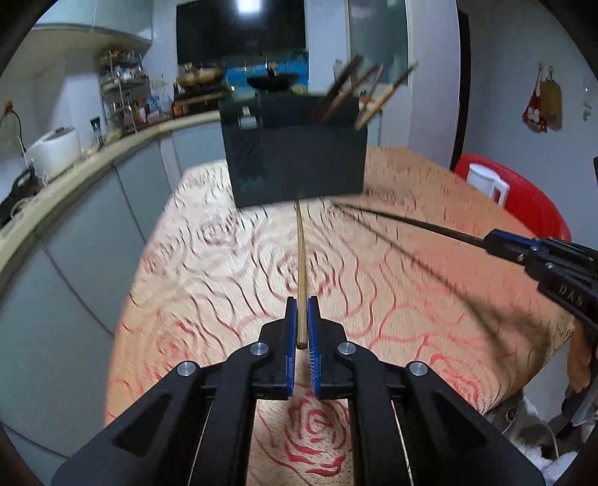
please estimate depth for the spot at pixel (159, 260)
25.6 centimetres
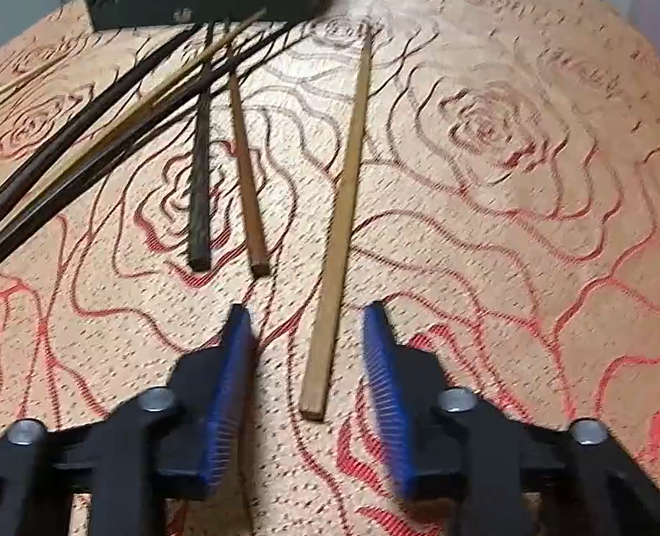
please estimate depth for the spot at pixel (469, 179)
17.5 centimetres
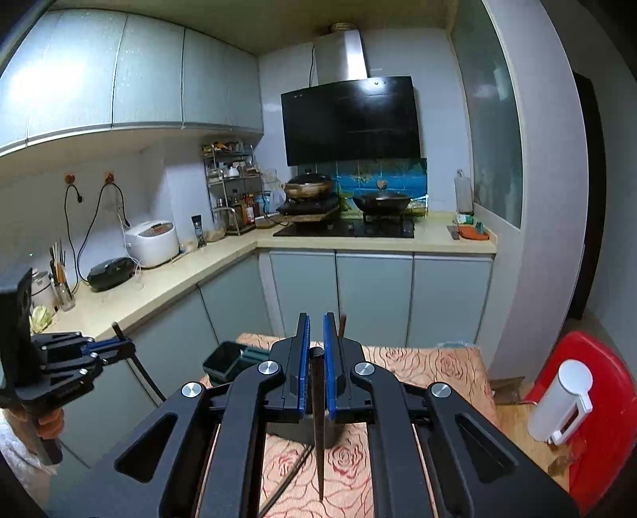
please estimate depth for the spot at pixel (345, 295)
121.1 centimetres
